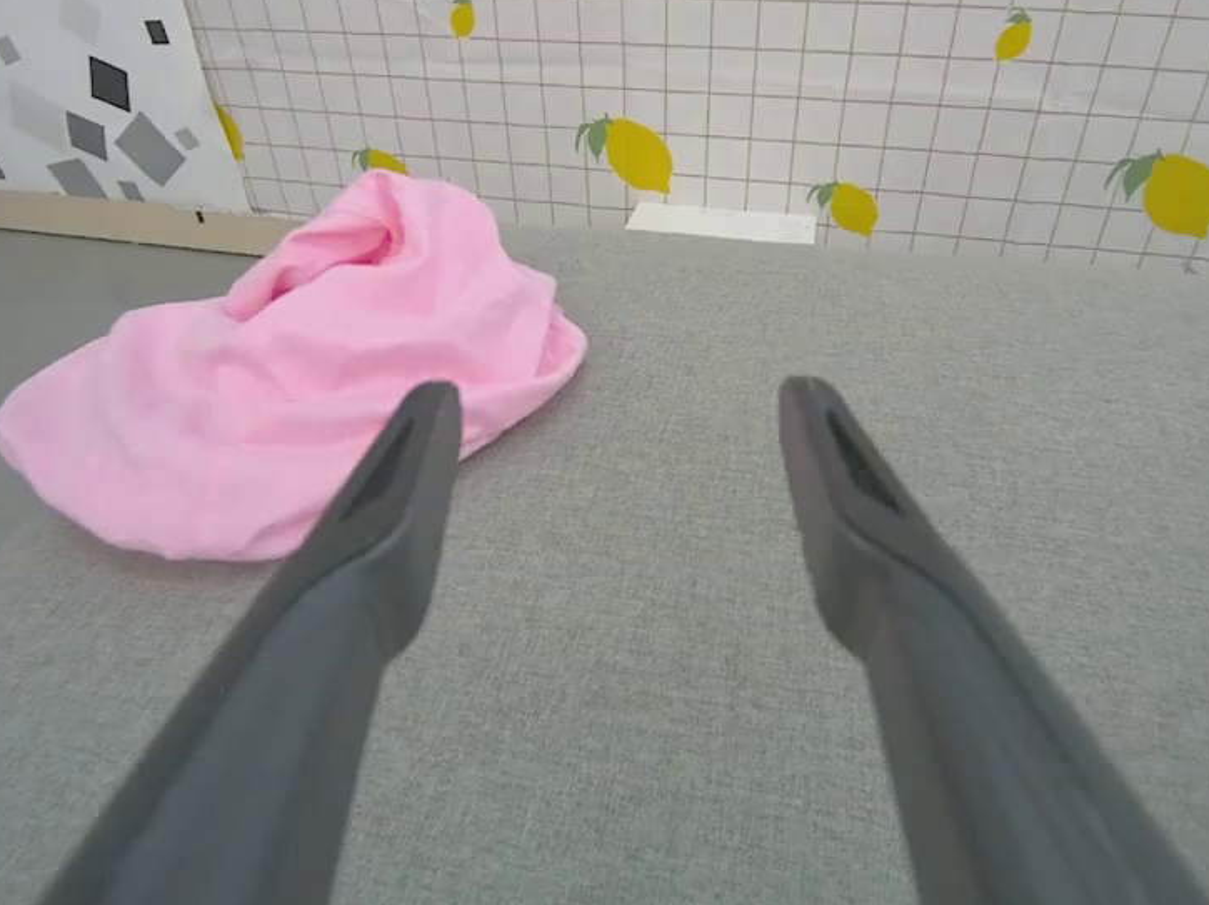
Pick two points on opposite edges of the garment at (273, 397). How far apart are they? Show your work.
Real size ≈ 18.8 cm
Edge pixels: (68, 518), (509, 260)
Size in pixels = sqrt((509 - 68)^2 + (518 - 260)^2) = 511 px
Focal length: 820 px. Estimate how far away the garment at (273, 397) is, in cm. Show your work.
Depth = focal length * real size / size in pixels = 820 * 18.8 / 511 = 30.2 cm
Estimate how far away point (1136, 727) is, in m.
0.220
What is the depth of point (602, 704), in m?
0.239
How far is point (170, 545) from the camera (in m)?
0.280
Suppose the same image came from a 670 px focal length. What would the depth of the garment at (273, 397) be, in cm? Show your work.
Depth = focal length * real size / size in pixels = 670 * 18.8 / 511 = 24.6 cm
